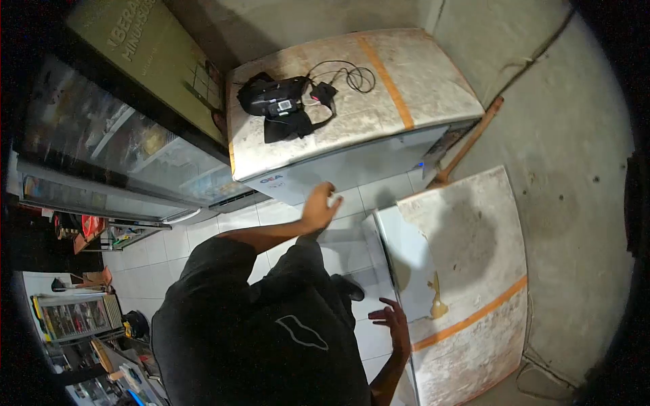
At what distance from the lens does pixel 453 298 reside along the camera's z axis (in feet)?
1.926

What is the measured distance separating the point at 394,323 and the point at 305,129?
0.680 metres

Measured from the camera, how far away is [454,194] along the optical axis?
2.054 ft

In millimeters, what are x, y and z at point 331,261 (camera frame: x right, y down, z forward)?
(55, 407, 1450)

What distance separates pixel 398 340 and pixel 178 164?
1226 millimetres

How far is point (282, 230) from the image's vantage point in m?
0.484

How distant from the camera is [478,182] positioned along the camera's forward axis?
619mm

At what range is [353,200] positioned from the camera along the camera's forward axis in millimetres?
1497

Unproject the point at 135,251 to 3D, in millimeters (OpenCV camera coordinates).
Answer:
(-2351, 587, 1735)

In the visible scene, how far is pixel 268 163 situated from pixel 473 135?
3.287 ft

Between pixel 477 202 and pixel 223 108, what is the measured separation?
1.115m

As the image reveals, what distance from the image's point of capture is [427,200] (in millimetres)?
642

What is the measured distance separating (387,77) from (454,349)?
1.138 m

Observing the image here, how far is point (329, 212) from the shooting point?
55.0 centimetres

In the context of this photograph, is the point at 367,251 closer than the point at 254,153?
No

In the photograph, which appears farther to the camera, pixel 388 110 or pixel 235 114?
pixel 235 114

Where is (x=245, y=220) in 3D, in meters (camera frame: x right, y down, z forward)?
(-0.601, 0.125, 1.519)

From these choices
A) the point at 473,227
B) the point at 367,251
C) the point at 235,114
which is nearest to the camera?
the point at 473,227

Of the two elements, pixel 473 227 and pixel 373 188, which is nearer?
pixel 473 227

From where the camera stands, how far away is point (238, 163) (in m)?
0.740

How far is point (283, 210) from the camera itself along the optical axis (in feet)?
5.061

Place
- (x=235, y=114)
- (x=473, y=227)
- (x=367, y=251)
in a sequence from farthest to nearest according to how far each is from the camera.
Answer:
(x=367, y=251), (x=235, y=114), (x=473, y=227)

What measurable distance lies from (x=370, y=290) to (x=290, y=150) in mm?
1229
